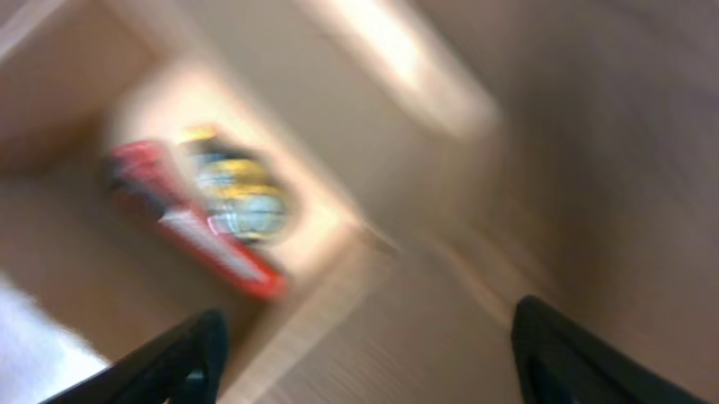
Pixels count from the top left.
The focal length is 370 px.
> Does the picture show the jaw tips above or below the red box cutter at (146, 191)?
below
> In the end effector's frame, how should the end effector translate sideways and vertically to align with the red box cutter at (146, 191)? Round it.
0.15 metres to the left, 0.03 metres down
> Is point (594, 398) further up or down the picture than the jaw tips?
down
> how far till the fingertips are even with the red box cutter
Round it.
about 0.16 metres
